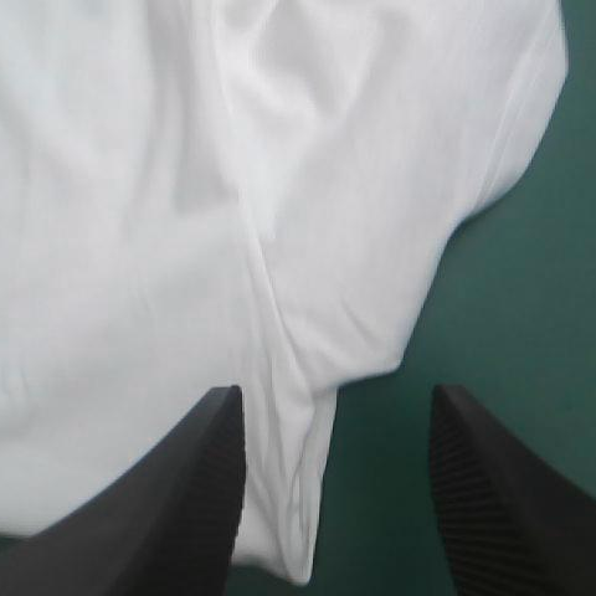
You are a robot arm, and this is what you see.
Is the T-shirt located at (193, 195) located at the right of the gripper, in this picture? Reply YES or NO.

NO

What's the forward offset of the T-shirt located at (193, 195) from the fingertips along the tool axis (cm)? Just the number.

13.0

